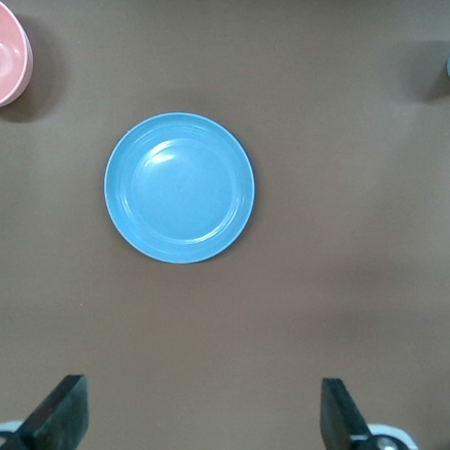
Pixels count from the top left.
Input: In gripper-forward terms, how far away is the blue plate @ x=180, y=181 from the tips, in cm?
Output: 39.8 centimeters from the fingertips.
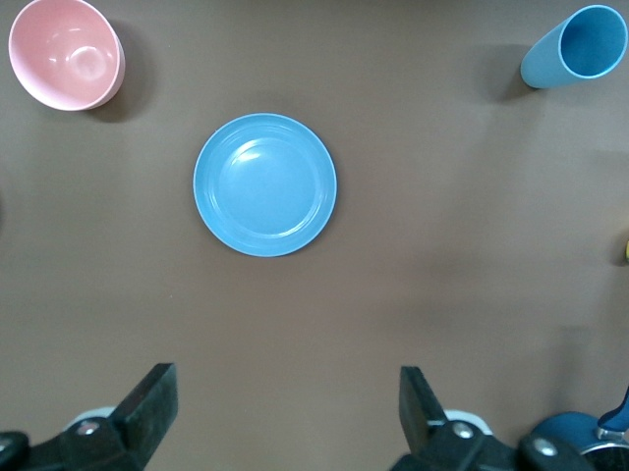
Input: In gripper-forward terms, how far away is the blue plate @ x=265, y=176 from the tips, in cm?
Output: 39.8 centimeters from the fingertips.
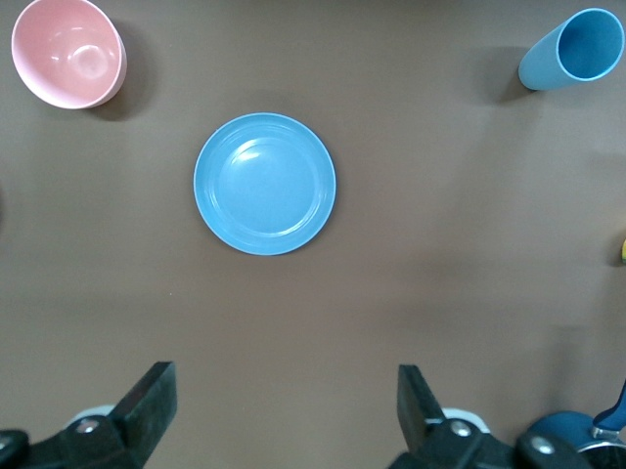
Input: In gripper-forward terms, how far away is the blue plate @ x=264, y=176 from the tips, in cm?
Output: 39.9 centimeters from the fingertips.
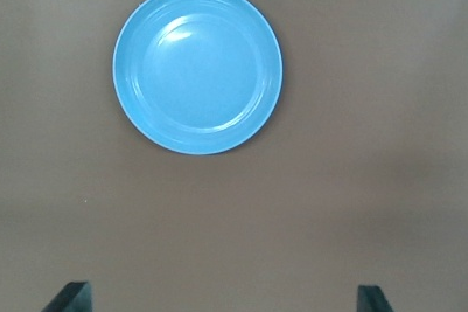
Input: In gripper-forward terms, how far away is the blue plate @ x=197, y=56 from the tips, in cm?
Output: 39.9 centimeters from the fingertips.
